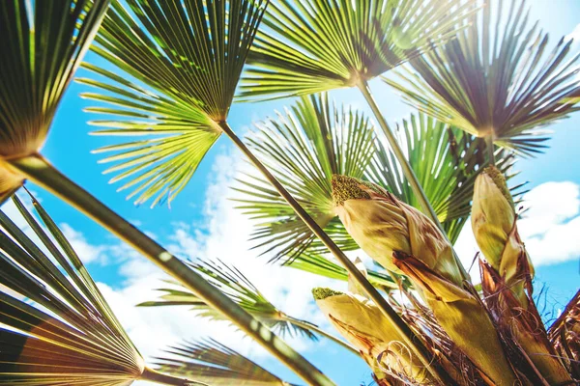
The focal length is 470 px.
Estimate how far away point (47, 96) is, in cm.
58.8
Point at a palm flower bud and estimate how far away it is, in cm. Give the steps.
Position in the image: (500, 232)
Edge pixels: (482, 171), (522, 306)
Size in the image = √((522 − 482)² + (306 − 171)²) = 141 px
Physical size ≈ 25.6 cm
Depth = focal length × physical size / size in the image = 470 × 25.6 / 141 = 85.3 cm
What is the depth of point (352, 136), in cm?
126.7
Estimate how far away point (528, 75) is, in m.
1.17
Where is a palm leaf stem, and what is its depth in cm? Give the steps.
Position in the image: (406, 167)
Edge pixels: (360, 82), (468, 281)
Size in the image = √((468 − 360)² + (281 − 82)²) = 226 px
Physical size ≈ 48.7 cm
Depth = focal length × physical size / size in the image = 470 × 48.7 / 226 = 101.3 cm
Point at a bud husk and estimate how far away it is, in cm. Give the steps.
Position in the image: (510, 274)
Edge pixels: (481, 172), (549, 382)
Size in the image = √((549 − 481)² + (382 − 172)²) = 221 px
Physical size ≈ 38.1 cm
Depth = focal length × physical size / size in the image = 470 × 38.1 / 221 = 81.0 cm
